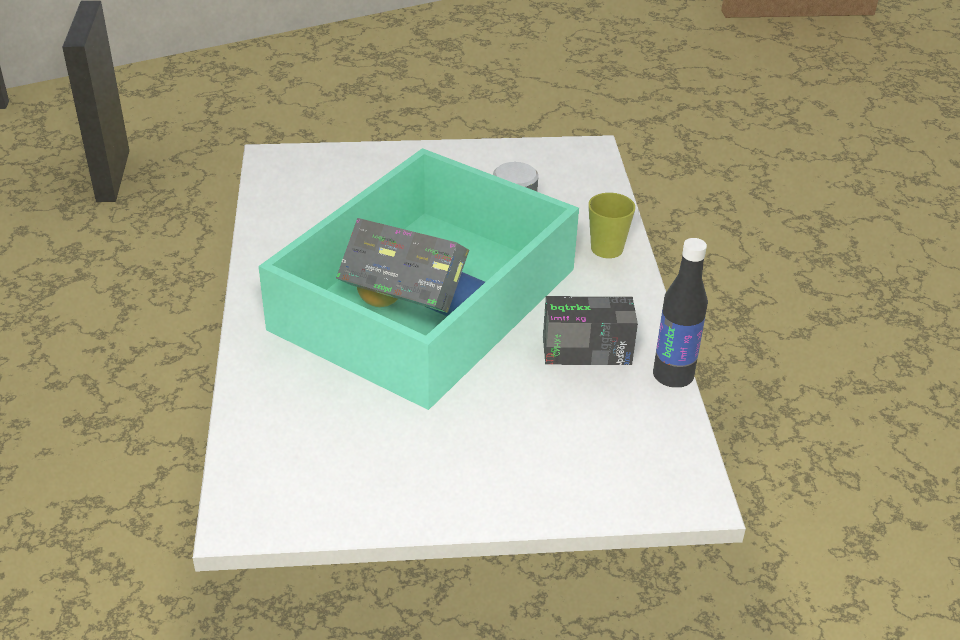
**Question:** How far is the cup located at (x=610, y=223) from where the picture was taken? (Unit: m)
**Answer:** 1.89 m

**Question:** Give the depth of the bottle located at (x=682, y=320) relative to the camera. (Unit: m)
**Answer:** 1.63 m

**Question:** Depth to the box located at (x=403, y=264), please. (Unit: m)
**Answer:** 1.71 m

